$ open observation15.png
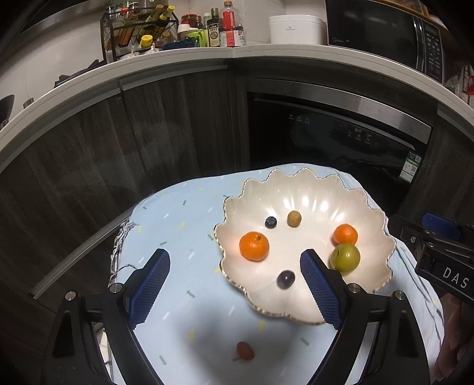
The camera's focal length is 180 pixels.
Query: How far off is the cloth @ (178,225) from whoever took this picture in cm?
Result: It's 34.9 cm away.
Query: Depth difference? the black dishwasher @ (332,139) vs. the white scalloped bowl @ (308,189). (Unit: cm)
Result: Something like 11.3 cm.
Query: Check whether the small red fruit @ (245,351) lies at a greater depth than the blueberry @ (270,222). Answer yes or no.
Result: no
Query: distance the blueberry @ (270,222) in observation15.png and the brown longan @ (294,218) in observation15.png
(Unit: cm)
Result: Around 4.3 cm, point to point.
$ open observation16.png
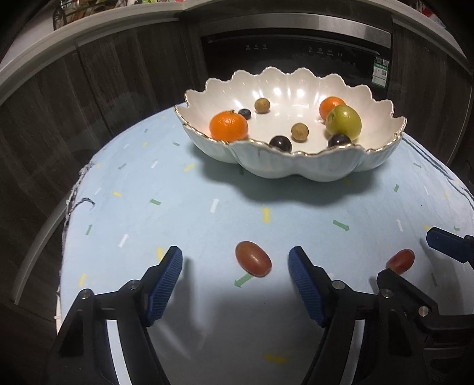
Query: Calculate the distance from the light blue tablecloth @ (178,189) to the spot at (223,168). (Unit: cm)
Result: It's about 5.5 cm.
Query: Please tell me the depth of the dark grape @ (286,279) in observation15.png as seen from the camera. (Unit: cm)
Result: I'd say 22.7 cm.
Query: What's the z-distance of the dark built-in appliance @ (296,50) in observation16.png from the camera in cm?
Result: Somewhere near 35.5 cm.
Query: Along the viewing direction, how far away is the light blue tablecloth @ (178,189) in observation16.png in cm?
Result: I'd estimate 18.5 cm.
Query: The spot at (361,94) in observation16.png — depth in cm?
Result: The camera is 19.7 cm from the spot at (361,94) in observation16.png.
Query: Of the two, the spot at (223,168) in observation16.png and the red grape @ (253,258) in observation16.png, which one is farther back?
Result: The spot at (223,168) in observation16.png is deeper.
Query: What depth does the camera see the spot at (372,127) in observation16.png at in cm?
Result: Its depth is about 17.9 cm.
